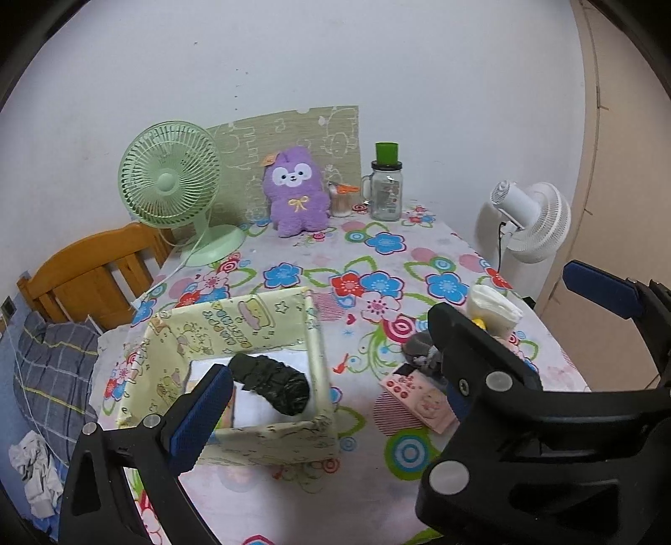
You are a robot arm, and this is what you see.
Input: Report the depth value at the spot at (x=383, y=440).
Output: 23.0 centimetres
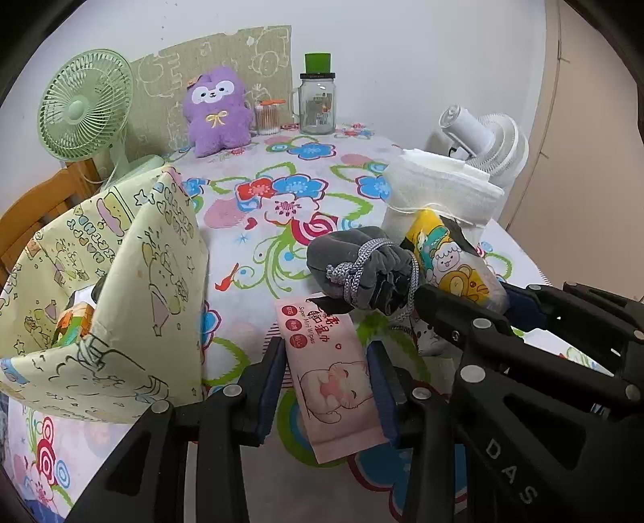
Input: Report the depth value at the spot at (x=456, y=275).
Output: 10.4 centimetres
